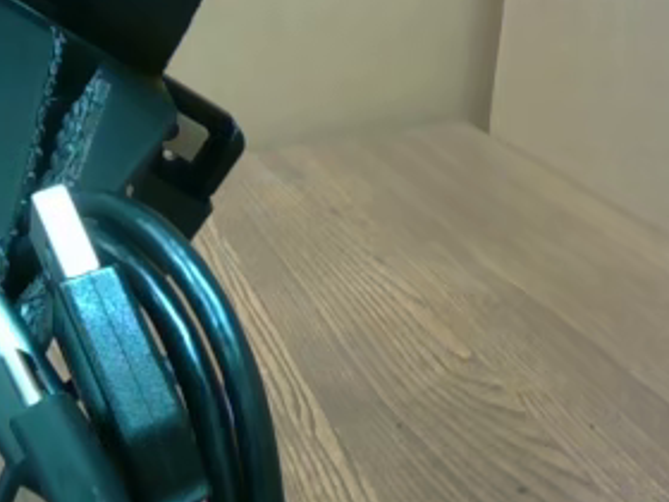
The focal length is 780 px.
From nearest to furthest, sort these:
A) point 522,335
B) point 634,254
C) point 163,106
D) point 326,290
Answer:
point 163,106
point 522,335
point 326,290
point 634,254

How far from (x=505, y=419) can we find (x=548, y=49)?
1.648 feet

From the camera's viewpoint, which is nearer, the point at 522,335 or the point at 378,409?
the point at 378,409

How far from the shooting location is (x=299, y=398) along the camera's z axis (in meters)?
0.52

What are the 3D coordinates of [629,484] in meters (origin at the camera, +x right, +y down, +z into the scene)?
(0.166, 0.133, 0.464)

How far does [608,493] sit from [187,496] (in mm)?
421

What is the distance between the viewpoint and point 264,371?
1.808 feet

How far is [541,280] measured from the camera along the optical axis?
671mm

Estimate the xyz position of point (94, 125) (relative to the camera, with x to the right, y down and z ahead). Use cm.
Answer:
(-4.6, -2.4, 14.3)

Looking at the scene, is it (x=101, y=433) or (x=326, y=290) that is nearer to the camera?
(x=101, y=433)

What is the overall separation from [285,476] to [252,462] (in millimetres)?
383

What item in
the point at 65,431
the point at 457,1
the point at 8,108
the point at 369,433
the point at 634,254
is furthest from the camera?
the point at 457,1

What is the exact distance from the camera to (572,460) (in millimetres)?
479

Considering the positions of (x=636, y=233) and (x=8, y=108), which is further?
(x=636, y=233)

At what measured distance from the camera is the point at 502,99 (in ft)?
3.18

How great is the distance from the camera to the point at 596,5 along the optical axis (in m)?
0.80

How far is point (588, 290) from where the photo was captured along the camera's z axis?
0.66 metres

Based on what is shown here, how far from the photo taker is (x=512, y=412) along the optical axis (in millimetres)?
518

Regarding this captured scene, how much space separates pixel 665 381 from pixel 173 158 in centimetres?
45.5

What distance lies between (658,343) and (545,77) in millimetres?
388

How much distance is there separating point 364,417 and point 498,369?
109 millimetres

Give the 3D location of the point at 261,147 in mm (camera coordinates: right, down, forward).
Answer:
(-93, -130, 967)

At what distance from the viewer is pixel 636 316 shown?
623 millimetres
